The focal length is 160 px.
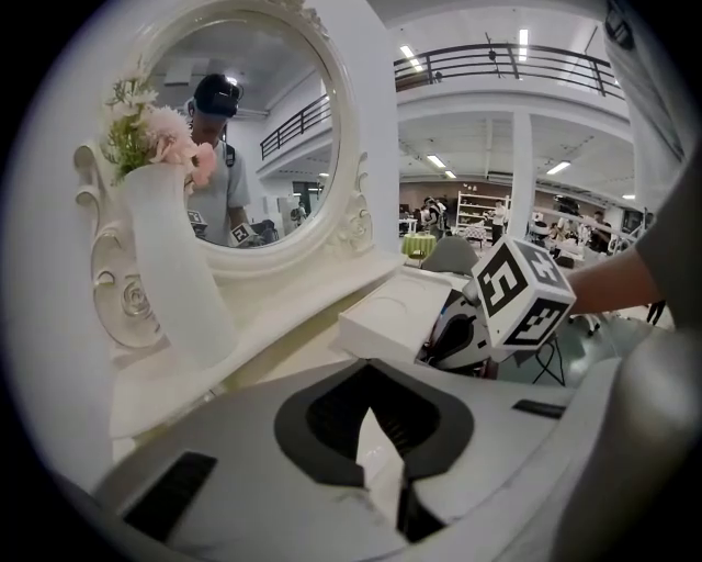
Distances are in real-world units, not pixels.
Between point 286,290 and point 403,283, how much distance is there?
0.865ft

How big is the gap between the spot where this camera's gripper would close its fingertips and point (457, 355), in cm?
13.9

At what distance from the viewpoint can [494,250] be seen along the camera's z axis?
136mm

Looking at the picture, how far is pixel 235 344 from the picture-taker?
188 mm

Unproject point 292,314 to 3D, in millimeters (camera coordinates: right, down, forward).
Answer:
(-118, 64, 264)

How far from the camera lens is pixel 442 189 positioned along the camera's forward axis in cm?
416.6

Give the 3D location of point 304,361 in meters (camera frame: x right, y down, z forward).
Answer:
(-0.106, 0.156, 0.276)

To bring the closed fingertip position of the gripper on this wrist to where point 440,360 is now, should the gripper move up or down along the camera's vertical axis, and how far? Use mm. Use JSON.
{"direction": "down", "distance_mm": 62}

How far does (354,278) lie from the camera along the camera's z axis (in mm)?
392

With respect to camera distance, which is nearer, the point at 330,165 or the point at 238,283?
the point at 238,283

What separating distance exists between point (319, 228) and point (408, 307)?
26.3 cm

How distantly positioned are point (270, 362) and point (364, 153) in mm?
565

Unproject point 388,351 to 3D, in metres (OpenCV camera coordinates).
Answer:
(0.039, 0.110, 0.228)

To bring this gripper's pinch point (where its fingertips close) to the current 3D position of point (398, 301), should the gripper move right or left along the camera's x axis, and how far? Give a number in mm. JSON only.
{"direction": "right", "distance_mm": 65}

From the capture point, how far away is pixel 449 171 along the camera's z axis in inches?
155.27

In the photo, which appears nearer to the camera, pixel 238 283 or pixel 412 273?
pixel 238 283

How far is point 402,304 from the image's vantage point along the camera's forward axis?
1.029 ft

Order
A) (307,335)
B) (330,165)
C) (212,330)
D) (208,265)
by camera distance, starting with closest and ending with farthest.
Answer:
(212,330) < (208,265) < (307,335) < (330,165)

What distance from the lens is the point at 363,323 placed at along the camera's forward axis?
0.831ft

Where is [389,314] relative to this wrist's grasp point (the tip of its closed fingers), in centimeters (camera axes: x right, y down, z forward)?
(4.1, 1.3, 17.5)

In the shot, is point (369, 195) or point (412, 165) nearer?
point (369, 195)

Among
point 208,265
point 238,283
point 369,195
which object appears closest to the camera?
point 208,265

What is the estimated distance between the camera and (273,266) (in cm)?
30.0

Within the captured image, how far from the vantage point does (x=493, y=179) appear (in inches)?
145.92

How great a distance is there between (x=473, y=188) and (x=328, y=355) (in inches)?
223.26

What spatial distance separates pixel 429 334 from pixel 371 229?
391mm

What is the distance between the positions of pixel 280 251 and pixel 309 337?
0.189 m
